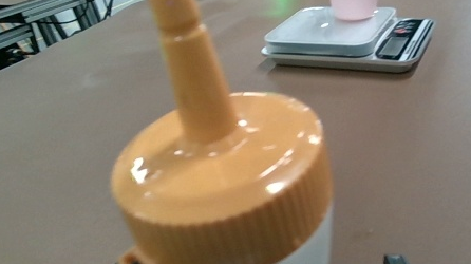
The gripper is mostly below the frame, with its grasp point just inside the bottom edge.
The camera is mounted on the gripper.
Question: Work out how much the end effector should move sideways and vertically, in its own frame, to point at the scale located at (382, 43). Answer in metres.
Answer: 0.121 metres right; 0.107 metres up

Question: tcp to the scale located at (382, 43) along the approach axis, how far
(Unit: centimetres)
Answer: 35.0 centimetres

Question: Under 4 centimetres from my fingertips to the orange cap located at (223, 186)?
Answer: No

